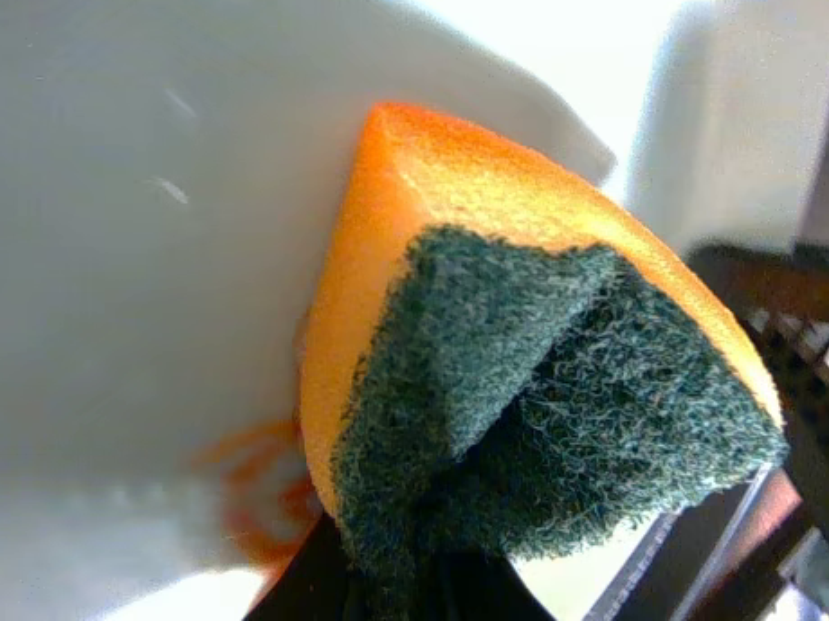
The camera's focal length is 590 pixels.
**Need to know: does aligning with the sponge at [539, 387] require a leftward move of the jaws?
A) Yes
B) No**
B

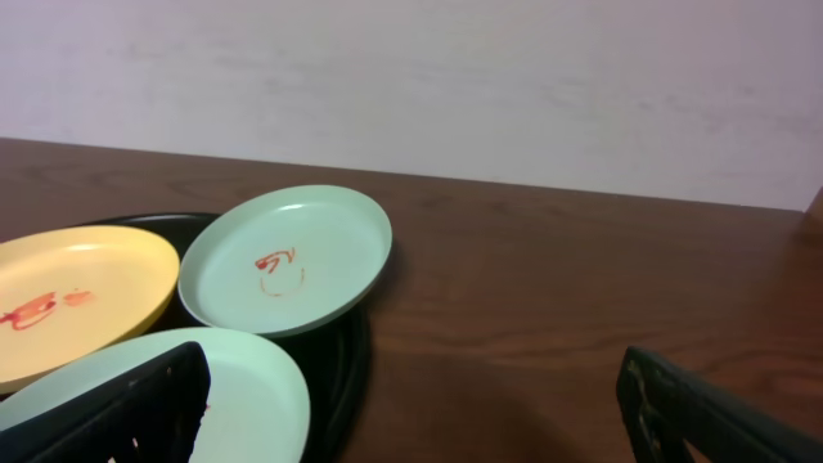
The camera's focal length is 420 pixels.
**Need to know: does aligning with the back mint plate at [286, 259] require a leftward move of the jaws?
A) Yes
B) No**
A

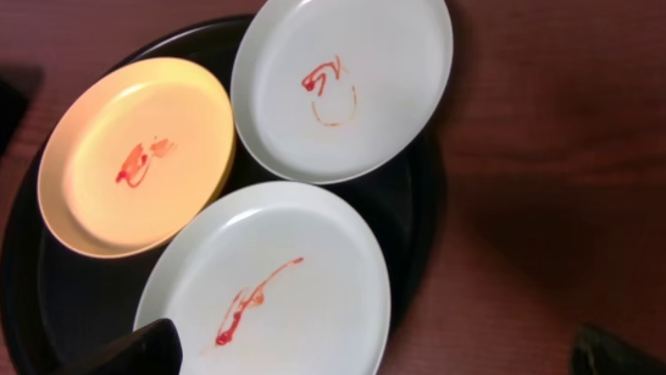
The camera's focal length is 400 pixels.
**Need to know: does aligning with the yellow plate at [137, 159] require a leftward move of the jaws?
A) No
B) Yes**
B

